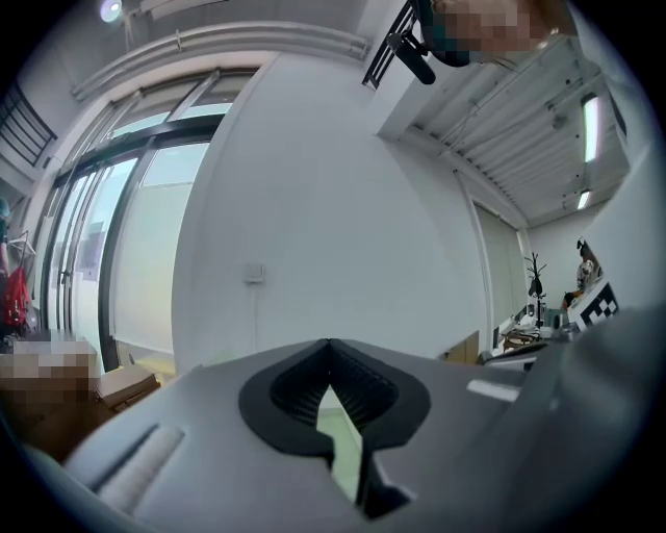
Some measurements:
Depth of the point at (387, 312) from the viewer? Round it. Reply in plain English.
That's 77 cm.
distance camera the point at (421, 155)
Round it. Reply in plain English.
Its depth is about 126 cm.
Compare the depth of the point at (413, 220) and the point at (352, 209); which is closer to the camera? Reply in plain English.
The point at (352, 209).
